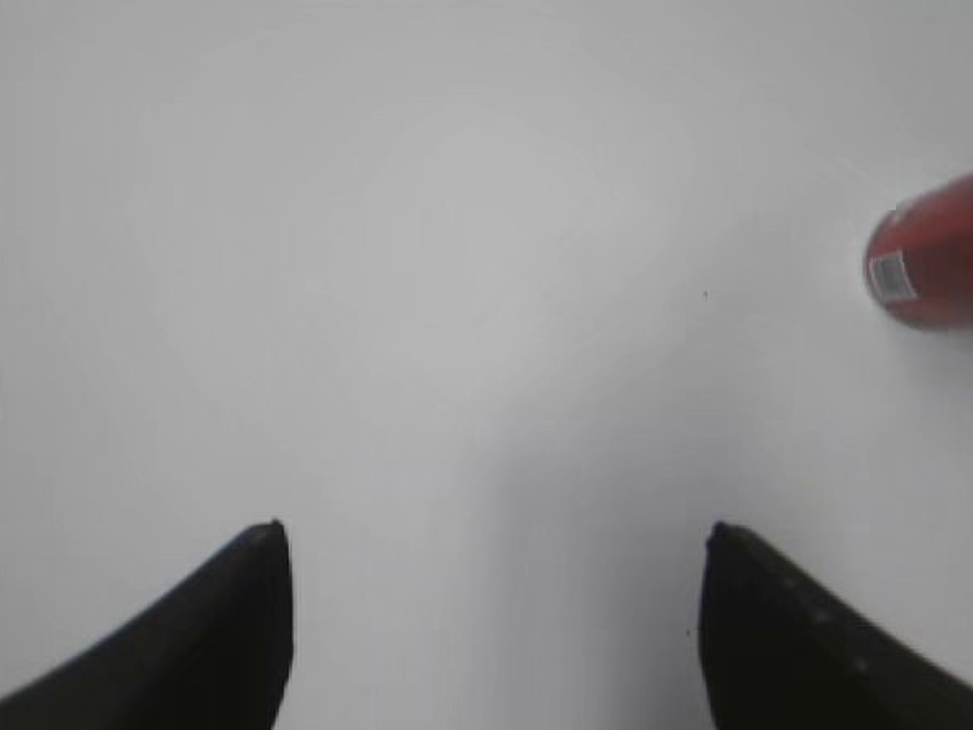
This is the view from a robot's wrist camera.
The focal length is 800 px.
### how far forward along the gripper's pointing direction is the red can relative to the finger tips
In the pointing direction, the distance still to close between the jaws and the red can is 16.7 centimetres.

### To center the gripper on the red can, go left or right?
To center on the red can, the arm must translate right.

### Where does the red can lie vertically with respect to the gripper's line of approach, according to the wrist camera?
In the gripper frame, the red can's up/down displacement from the approach line is 1.4 centimetres up.

